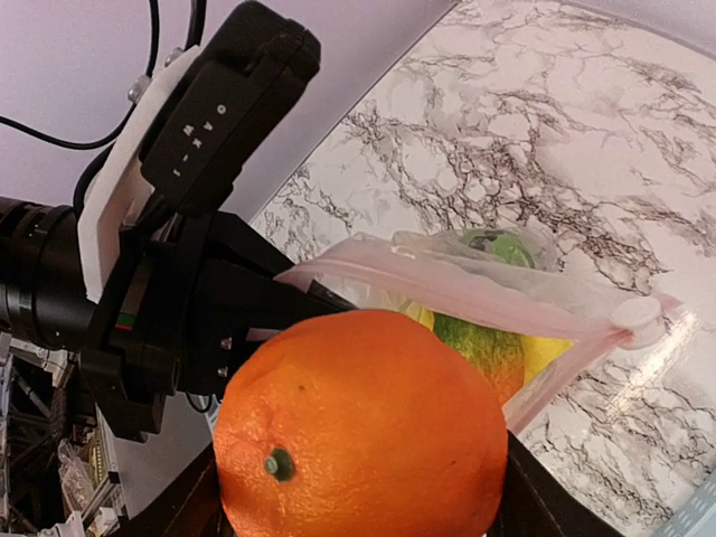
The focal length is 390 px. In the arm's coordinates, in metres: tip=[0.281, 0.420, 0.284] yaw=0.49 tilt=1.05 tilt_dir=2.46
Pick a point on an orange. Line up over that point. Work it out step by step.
Orange: pixel (360, 425)
Spot straight below the gripper: (352, 461)
Error right in the picture ≈ 0.021 m
Error up in the picture ≈ 0.007 m
Picture right, in the arm's axes = (cos(yaw), sin(yaw)) = (cos(0.49), sin(0.49)) = (0.882, 0.471)
Picture up, in the arm's axes = (-sin(yaw), cos(yaw)) = (-0.471, 0.882)
Move = error right × picture right + error up × picture up = 0.021 × (0.882, 0.471) + 0.007 × (-0.471, 0.882) = (0.015, 0.016) m
Target = tip + move = (0.281, 0.420) + (0.015, 0.016) = (0.296, 0.436) m
Length of the move = √(0.015² + 0.016²) = 0.022 m
Already lined up (within 0.02 m)? 0.022 ≥ 0.02, so no
